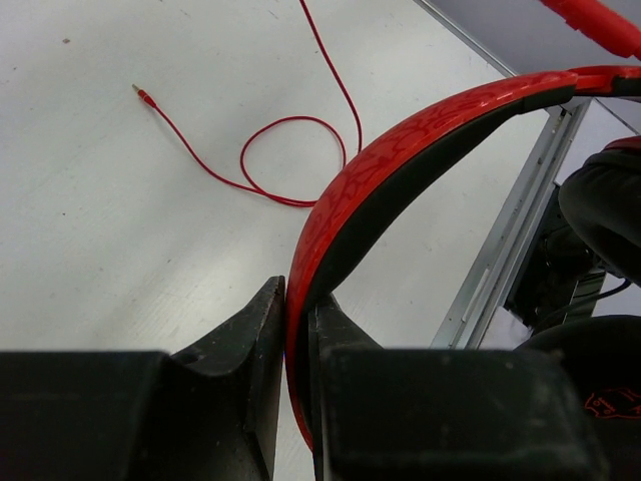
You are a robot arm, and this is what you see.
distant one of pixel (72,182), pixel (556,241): Pixel (556,241)
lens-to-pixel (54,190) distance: 13.5 inches
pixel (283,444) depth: 13.2 inches
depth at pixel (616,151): 5.1 inches
